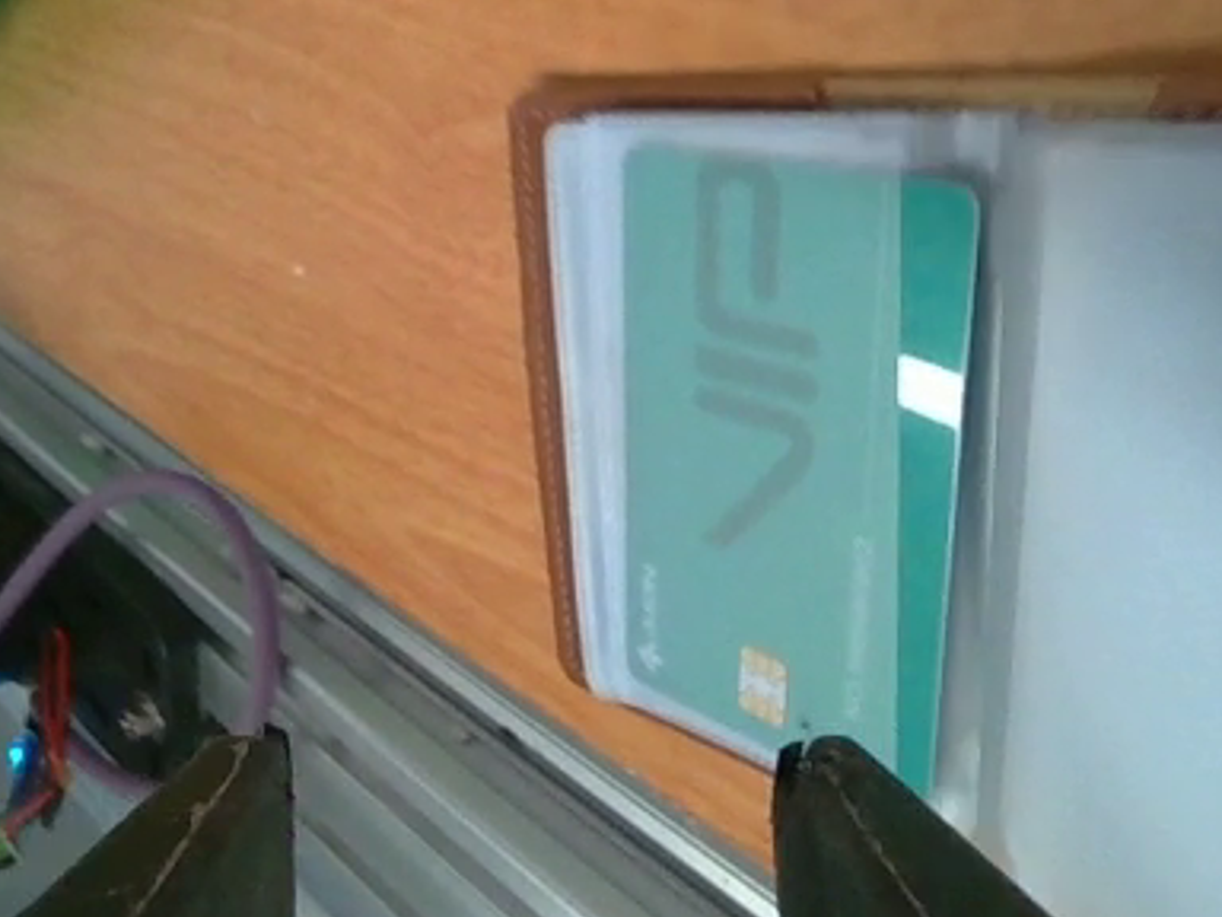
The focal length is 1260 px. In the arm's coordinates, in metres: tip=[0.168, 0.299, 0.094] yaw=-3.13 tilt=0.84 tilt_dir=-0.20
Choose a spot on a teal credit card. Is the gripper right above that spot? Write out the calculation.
Teal credit card: pixel (800, 294)
Spot straight below the gripper: (1016, 520)
Error right in the picture ~ -0.032 m
Error up in the picture ~ 0.021 m
Picture right, in the arm's axes = (cos(yaw), sin(yaw)) = (cos(-3.13), sin(-3.13)) = (-1.000, -0.012)
Picture up, in the arm's axes = (-sin(yaw), cos(yaw)) = (0.012, -1.000)
Move = error right * picture right + error up * picture up = -0.032 * (-1.000, -0.012) + 0.021 * (0.012, -1.000) = (0.032, -0.021) m
Goal = tip + move = (0.168, 0.299) + (0.032, -0.021) = (0.200, 0.278) m
Distance to move = sqrt(0.032**2 + (-0.021)**2) = 0.038 m
Lined up (within 0.02 m)? 0.038 >= 0.02, so no
